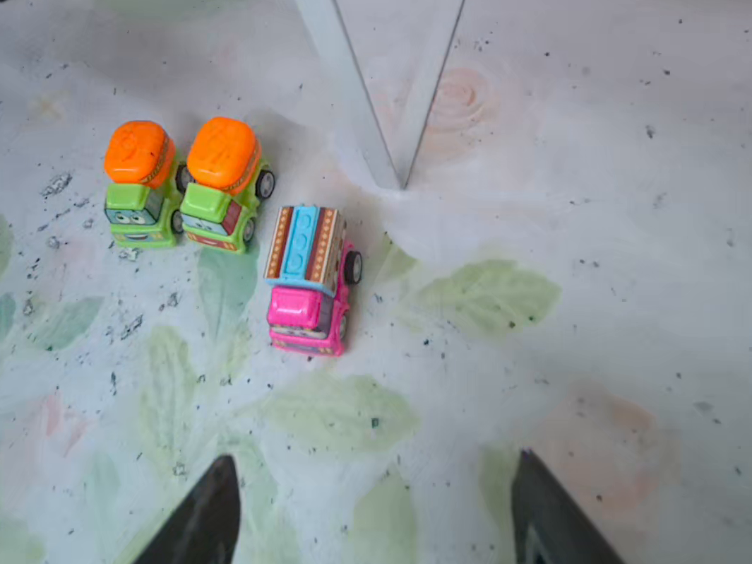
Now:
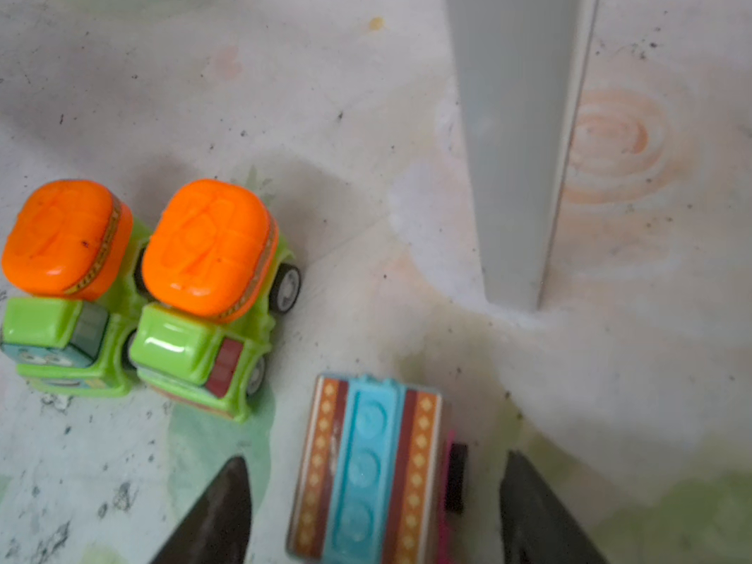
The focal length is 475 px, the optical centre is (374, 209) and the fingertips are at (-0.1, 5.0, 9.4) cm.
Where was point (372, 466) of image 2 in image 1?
[303, 240]
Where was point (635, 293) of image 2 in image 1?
[457, 178]
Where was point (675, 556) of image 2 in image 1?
[458, 297]
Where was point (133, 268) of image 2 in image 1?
[175, 174]
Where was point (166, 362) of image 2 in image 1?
[200, 212]
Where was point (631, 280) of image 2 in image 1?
[456, 172]
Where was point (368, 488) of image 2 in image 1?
[301, 249]
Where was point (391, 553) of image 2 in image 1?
[310, 271]
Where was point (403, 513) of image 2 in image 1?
[316, 256]
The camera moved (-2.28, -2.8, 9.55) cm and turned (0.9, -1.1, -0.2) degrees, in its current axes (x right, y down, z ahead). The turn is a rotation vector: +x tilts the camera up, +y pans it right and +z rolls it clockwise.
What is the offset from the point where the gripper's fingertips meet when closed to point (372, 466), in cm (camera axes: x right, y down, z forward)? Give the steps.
In image 1: (303, 240)
Lens distortion: small
Without the rotation = (303, 240) rotated by (-0.9, 1.1, 0.2) degrees = (312, 247)
Parallax in y = 247 − 466 = -219 px
Pixels from centre = 247 − 209 = 38 px
Depth = (focal length × move down − pixels from centre × move ahead) ÷ parallax = (475 × (-2.8) − 38 × 9.55) ÷ (-219) = (-1330 − 362.9) ÷ (-219) = -1692.9 ÷ (-219) = 7.7 cm
Right of the camera ≈ 0.0 cm
Down from the camera ≈ 3.9 cm
From the fingertips = (right, down, depth) − fingertips = (0.0, 3.9, 7.7) − (-0.1, 5.0, 9.4) = (0.1, -1.1, -1.7) cm
Between the fingers? maybe
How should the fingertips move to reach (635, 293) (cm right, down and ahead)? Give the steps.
In image 1: (457, 178)
Lens distortion: small
Without the rotation = (457, 178) rotated by (-0.9, 1.1, 0.2) degrees = (466, 186)
Parallax in x = 466 − 635 = -169 px
Pixels from centre = 466 − 374 = 92 px
Depth = (focal length × move right − pixels from centre × move ahead) ÷ parallax = (475 × (-2.28) − 92 × 9.55) ÷ (-169) = (-1083 − 878.6) ÷ (-169) = -1961.6 ÷ (-169) = 11.6 cm
Right of the camera ≈ 6.4 cm
Down from the camera ≈ 1.9 cm
From the fingertips = (right, down, depth) − fingertips = (6.4, 1.9, 11.6) − (-0.1, 5.0, 9.4) = (6.5, -3.1, 2.2) cm
Between the fingers? no
